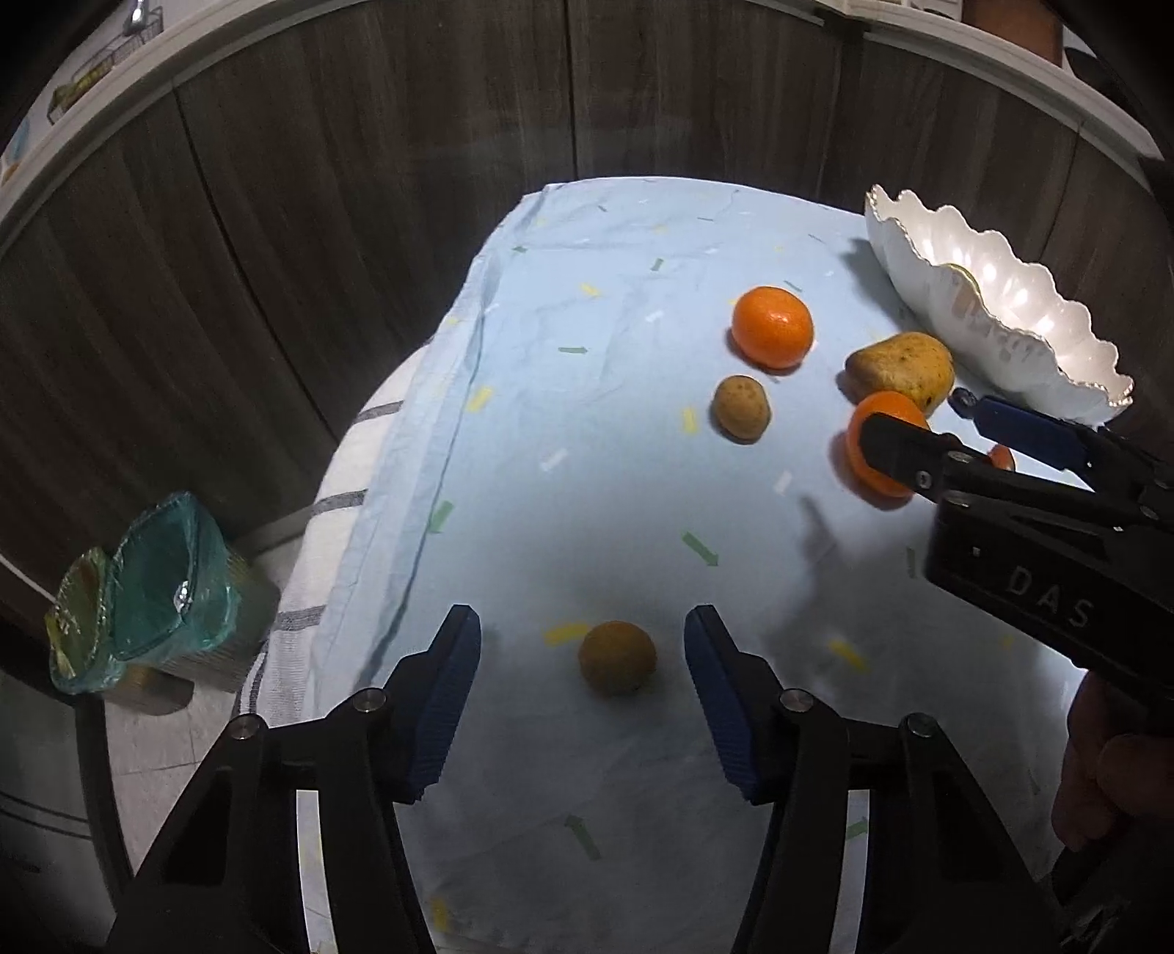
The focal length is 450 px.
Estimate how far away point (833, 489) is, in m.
0.17
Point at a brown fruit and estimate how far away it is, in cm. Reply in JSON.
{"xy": [616, 657], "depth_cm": 12.2}
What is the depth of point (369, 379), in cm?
53.1
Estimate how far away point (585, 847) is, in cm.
10.2
